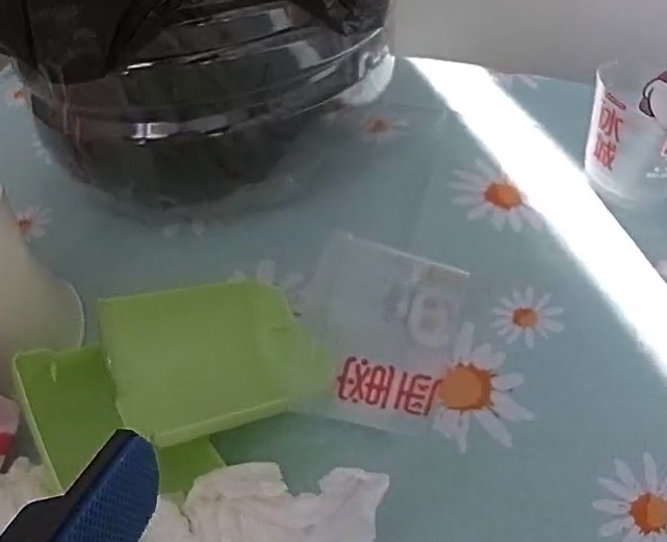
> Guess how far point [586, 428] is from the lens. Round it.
about 0.27 m
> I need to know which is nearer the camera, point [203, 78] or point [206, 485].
point [206, 485]
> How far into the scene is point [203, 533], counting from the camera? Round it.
about 0.21 m
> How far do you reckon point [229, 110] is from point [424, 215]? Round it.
about 0.13 m
